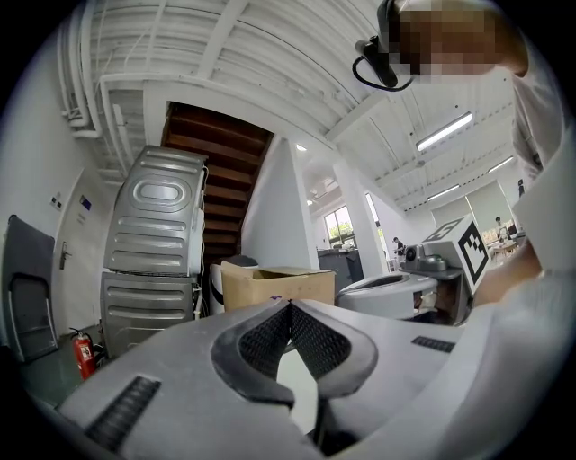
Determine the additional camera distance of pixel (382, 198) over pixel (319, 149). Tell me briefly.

1.42 metres farther.

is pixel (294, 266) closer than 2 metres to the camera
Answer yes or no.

yes

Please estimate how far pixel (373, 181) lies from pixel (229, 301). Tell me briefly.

approx 3.52 metres

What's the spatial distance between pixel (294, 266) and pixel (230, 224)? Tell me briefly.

Straight line: 1.53 metres.

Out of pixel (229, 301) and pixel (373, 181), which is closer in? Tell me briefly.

Pixel (229, 301) sits closer.

